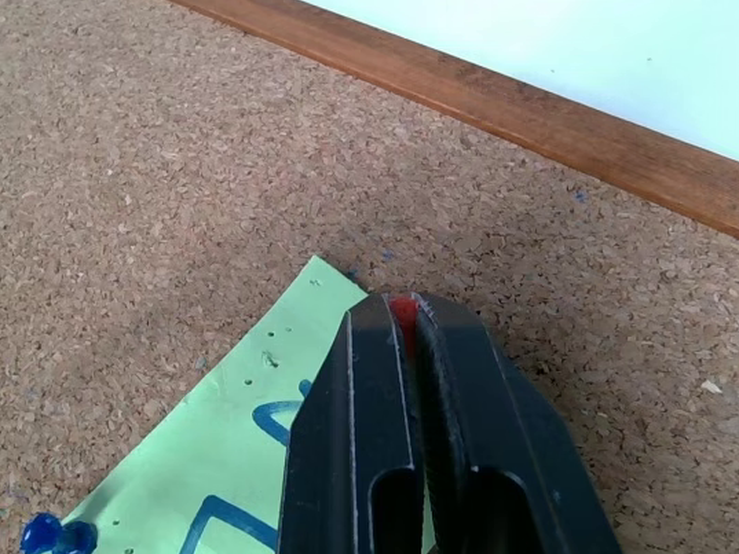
**Question:** Please tell me the depth of the point at 702,315 as seen from the camera.
(A) 39 mm
(B) 24 mm
(C) 64 mm
(D) 105 mm
**Answer:** D

**Question:** Please tell me the depth of the green note seen at 226,513 as seen from the camera.
(A) 92 mm
(B) 277 mm
(C) 482 mm
(D) 159 mm
**Answer:** A

**Question:** Please tell me the depth of the blue pushpin seen at 54,538 as seen from the camera.
(A) 84 mm
(B) 24 mm
(C) 13 mm
(D) 45 mm
**Answer:** A

**Question:** Please tell me the depth of the point at 230,212 as seen from the camera.
(A) 127 mm
(B) 269 mm
**Answer:** A

**Question:** Please tell me the depth of the point at 679,367 as seen from the camera.
(A) 100 mm
(B) 52 mm
**Answer:** A

